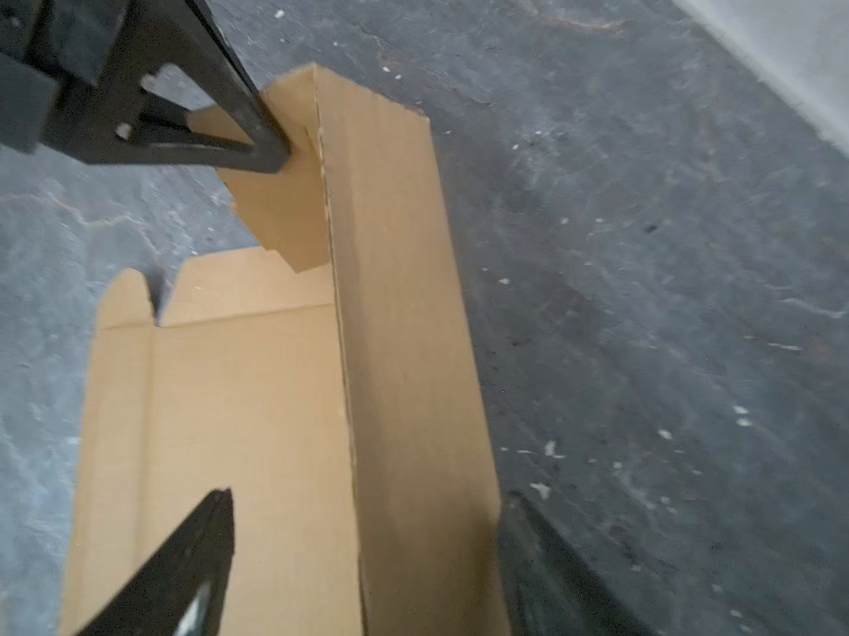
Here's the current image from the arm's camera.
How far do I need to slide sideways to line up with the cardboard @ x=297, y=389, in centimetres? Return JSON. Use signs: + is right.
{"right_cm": -4.6}
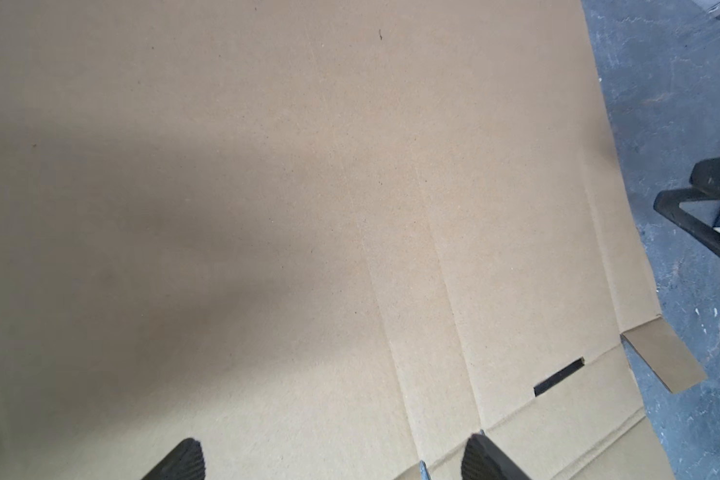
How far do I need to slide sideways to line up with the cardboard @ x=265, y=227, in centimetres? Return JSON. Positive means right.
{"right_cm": -3.2}
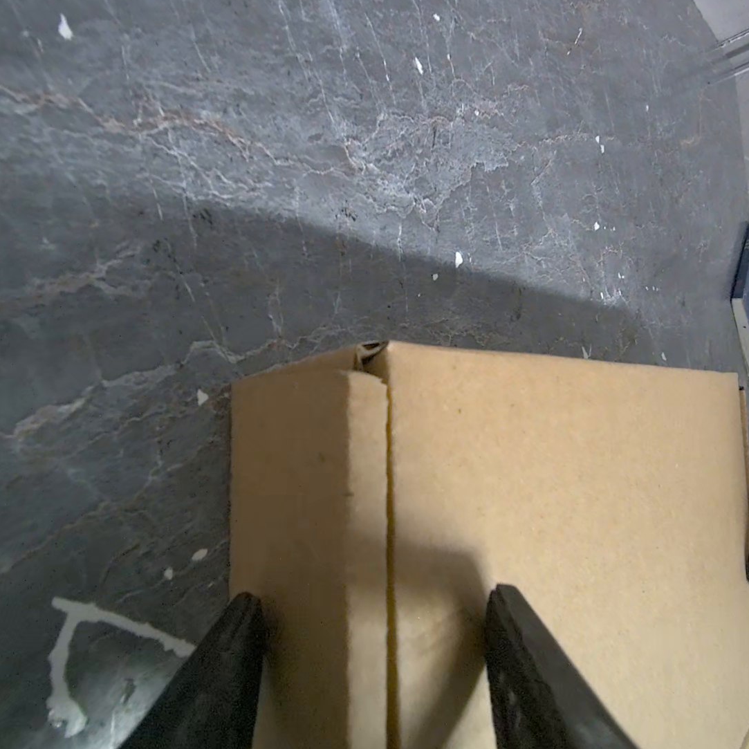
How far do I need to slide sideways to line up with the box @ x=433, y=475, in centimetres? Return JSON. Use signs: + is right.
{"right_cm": 1.2}
